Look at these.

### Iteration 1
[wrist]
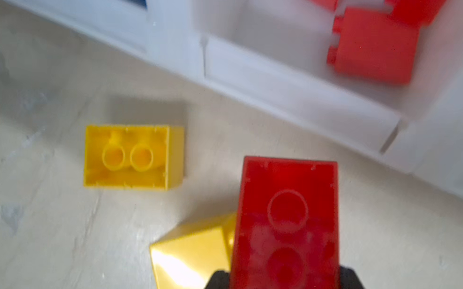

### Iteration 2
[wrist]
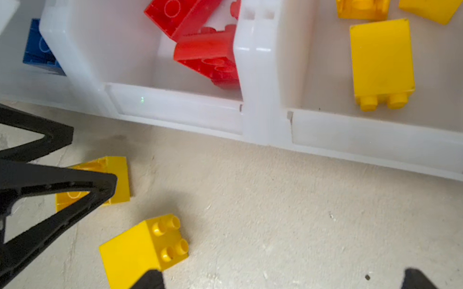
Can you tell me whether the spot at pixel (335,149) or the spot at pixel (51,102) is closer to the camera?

The spot at pixel (335,149), by the look of it.

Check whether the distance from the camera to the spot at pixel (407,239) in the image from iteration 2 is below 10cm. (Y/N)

N.

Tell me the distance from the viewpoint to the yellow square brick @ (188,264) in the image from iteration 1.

16.8cm, roughly.

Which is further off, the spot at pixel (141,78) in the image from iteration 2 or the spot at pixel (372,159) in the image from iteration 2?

Farther: the spot at pixel (141,78) in the image from iteration 2

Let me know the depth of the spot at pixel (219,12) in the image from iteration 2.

Its depth is about 23.8cm.

